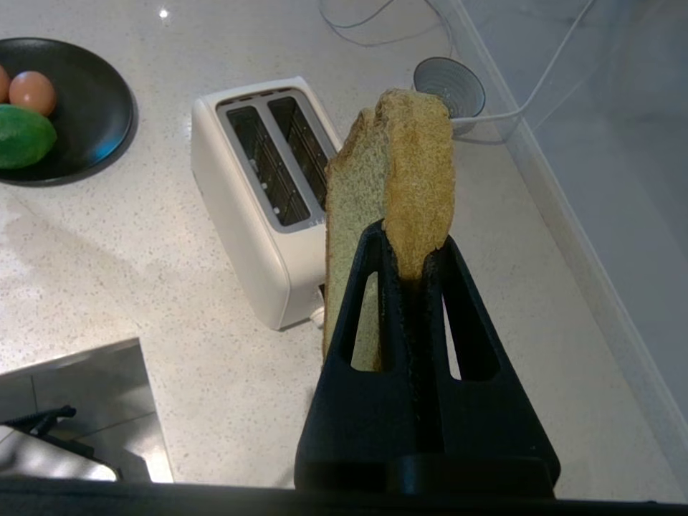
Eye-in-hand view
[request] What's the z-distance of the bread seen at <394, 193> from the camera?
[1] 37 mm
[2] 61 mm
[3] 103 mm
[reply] 3
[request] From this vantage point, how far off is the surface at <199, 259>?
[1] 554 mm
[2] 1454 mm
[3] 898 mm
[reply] 1
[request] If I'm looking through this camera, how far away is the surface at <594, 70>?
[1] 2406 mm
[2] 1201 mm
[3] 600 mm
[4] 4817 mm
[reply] 3
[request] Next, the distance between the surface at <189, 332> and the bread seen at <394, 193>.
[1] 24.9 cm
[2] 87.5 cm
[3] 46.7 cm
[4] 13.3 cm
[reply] 3
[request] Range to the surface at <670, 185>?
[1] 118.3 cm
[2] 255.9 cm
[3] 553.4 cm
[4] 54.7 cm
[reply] 4
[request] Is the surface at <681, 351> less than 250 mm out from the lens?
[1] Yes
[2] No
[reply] 2
